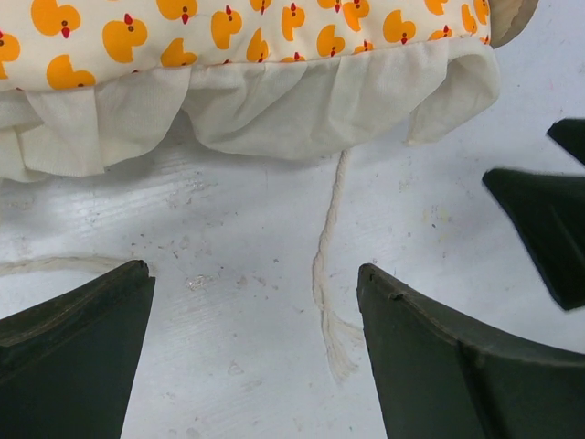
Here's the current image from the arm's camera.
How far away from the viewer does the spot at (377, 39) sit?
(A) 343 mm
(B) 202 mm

B

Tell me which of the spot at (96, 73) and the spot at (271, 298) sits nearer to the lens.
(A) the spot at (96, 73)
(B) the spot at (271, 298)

A

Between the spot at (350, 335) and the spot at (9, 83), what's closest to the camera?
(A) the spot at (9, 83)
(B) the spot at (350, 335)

A

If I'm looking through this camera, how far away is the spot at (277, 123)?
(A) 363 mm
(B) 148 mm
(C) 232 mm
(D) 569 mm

C

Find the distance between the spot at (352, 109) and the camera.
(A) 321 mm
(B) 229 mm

B

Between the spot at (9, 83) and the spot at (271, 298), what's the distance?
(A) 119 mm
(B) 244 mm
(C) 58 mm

B

